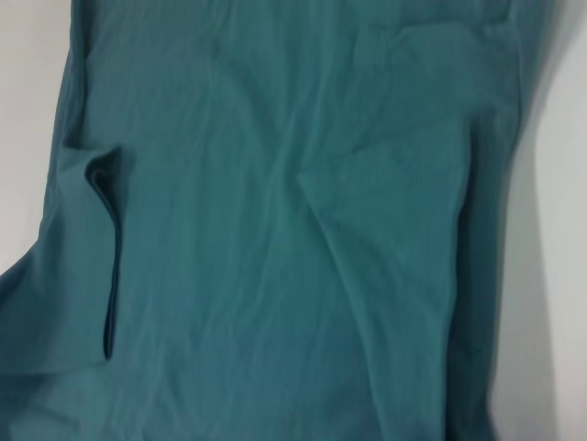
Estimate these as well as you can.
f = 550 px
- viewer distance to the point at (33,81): 65 cm
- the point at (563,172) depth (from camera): 22 cm
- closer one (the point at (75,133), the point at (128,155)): The point at (128,155)
